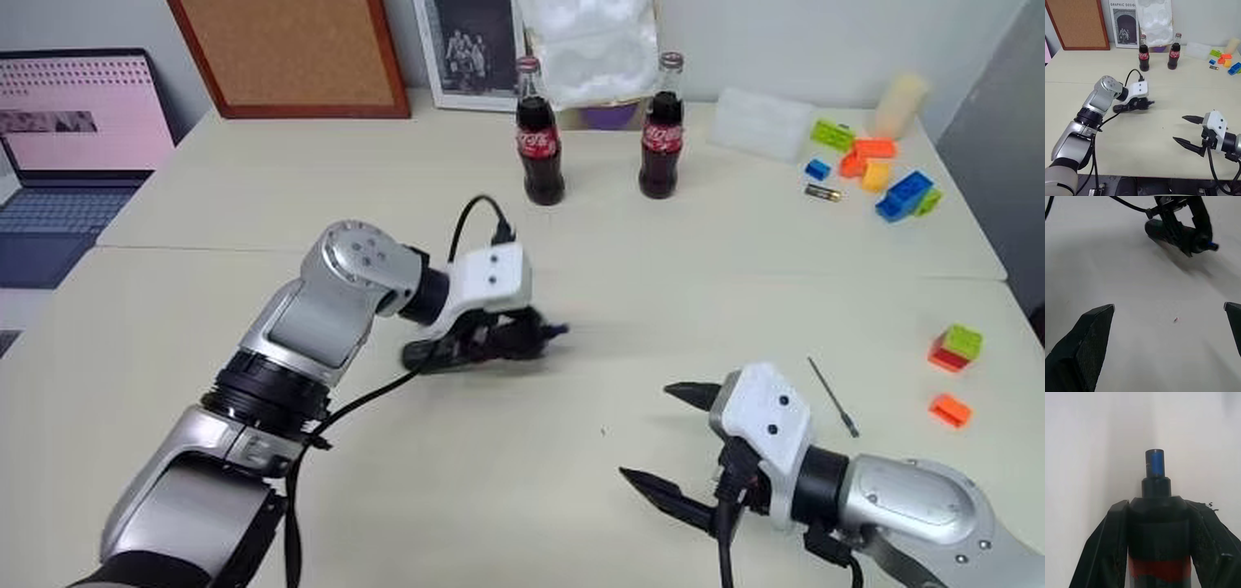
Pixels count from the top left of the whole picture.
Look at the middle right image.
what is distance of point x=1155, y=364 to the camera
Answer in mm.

Approximately 199 mm.

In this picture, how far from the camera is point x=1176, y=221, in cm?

Around 26.2 cm.

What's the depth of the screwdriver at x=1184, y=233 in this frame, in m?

0.265 m.

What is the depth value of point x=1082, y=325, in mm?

Around 72 mm.

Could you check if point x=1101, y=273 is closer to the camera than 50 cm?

yep

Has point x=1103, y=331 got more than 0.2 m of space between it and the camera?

nope

